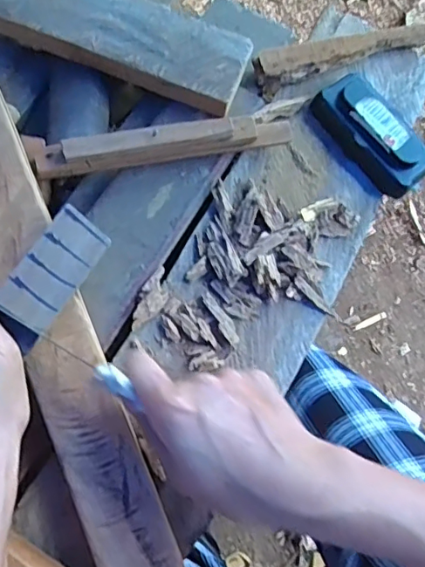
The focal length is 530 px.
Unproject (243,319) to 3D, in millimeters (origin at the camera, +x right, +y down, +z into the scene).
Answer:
(23, 27, 394)

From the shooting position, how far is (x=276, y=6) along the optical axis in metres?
1.248

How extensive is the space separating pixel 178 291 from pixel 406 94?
26.1 centimetres

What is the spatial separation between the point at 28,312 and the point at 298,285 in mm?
192

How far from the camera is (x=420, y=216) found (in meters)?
1.126

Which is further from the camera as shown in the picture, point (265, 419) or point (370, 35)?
point (370, 35)

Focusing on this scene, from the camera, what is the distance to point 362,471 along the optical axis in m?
0.298

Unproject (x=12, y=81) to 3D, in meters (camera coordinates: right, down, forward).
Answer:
(-0.170, -0.171, 0.441)

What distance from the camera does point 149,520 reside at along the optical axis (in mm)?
343

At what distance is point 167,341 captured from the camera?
38.8cm

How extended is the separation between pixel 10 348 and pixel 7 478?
71 mm

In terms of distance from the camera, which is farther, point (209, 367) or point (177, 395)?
point (209, 367)

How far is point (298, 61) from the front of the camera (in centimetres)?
42.4

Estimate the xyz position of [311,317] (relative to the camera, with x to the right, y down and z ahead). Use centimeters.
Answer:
(7.5, 2.6, 39.9)

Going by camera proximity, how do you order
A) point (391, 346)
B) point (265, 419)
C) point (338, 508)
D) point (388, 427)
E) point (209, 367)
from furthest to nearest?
point (391, 346) → point (388, 427) → point (209, 367) → point (265, 419) → point (338, 508)

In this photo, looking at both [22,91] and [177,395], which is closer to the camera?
[177,395]

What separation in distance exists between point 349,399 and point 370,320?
59.8 cm

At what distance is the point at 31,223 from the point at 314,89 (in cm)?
26.2

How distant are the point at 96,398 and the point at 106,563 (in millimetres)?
102

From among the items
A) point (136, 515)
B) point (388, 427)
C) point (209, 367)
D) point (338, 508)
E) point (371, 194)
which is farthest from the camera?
point (388, 427)

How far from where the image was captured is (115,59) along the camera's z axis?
0.400 metres

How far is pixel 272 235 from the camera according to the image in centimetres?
40.3

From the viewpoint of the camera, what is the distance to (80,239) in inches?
13.88
